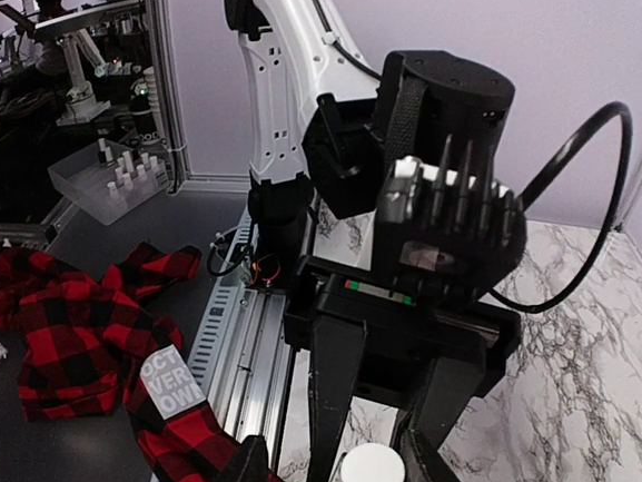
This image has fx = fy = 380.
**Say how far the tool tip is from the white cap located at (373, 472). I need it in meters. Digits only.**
0.016

